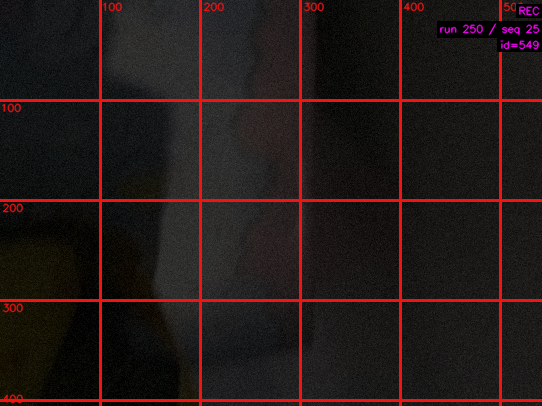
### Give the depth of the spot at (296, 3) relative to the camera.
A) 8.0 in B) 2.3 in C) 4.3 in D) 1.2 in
C)

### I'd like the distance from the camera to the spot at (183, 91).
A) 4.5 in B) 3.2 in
A)

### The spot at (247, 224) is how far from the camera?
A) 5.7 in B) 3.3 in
A)

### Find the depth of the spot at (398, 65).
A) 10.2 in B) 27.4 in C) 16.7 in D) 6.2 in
D)

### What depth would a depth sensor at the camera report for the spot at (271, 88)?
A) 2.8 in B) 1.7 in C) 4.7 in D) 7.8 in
C)

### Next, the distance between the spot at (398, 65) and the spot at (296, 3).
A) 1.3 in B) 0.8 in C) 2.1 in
C)

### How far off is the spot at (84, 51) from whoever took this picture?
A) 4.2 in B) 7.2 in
A)

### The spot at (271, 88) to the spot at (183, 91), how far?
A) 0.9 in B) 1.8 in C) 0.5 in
C)

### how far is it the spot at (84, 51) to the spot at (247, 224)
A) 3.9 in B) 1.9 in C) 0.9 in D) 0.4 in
B)

